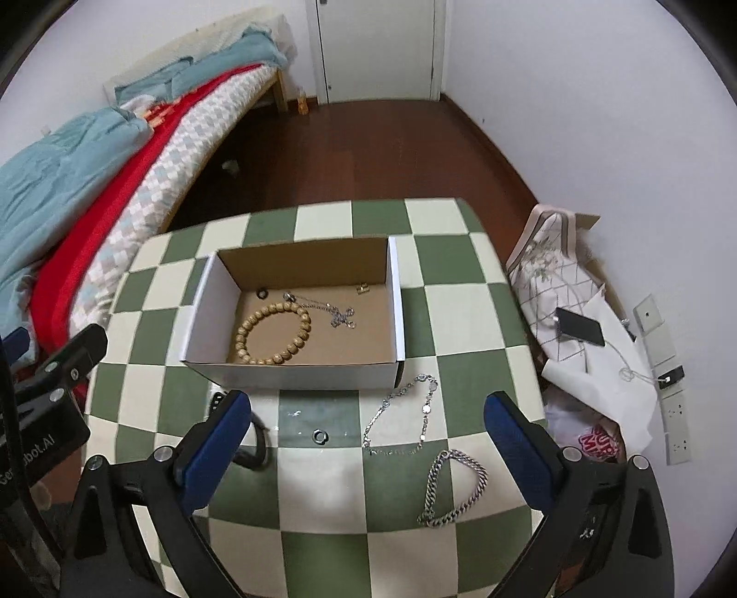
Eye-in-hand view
Q1. How far does the camera sit from the phone located at column 578, row 327? Roughly is fine. Write numbers in words.
A1. five hundred thirty-one millimetres

Q2. Would you say the open cardboard box located at column 295, row 373 is behind the point at column 474, row 222, depth-wise, from the camera's view? Answer yes or no.
A2. no

Q3. distance from camera to the point at column 404, row 284? Roughly is fine. Write numbers in words.
A3. three hundred thirteen millimetres

Q4. Looking at this photo, what's the depth of the point at column 442, row 133? Roughly is fine. Write numbers in words.
A4. one thousand four hundred four millimetres

Q5. Does the green-and-white checkered table located at column 323, row 488 appear closer to the camera than the point at column 576, row 299 in this picture? Answer yes or no.
A5. yes

